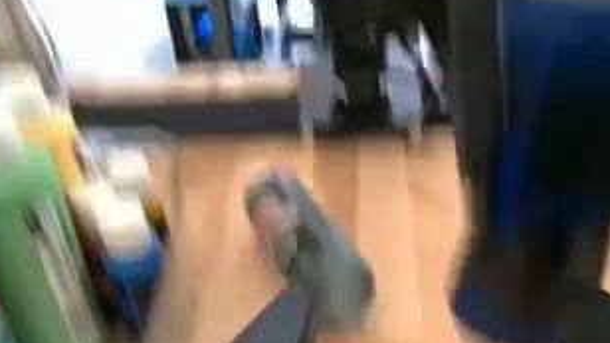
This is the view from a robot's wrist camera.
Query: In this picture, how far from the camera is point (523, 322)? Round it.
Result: 12cm.
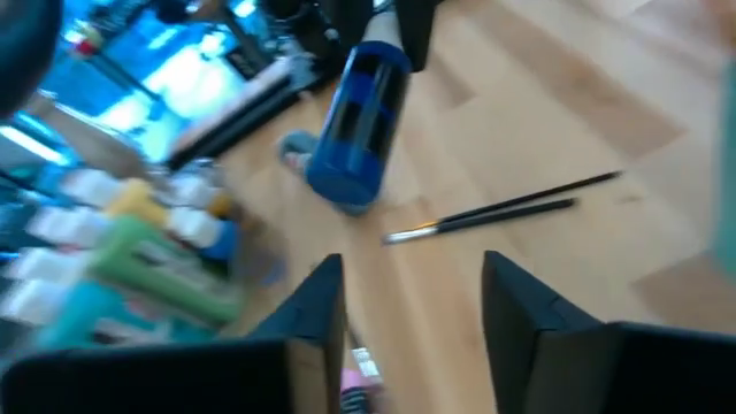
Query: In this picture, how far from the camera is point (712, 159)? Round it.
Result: 23cm.
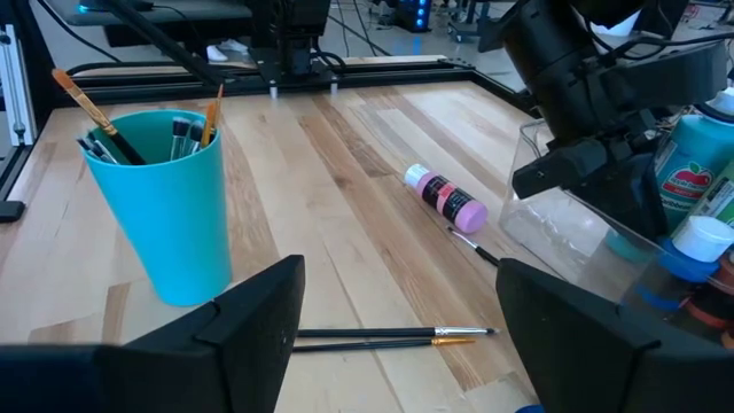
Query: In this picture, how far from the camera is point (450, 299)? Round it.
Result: 31cm.
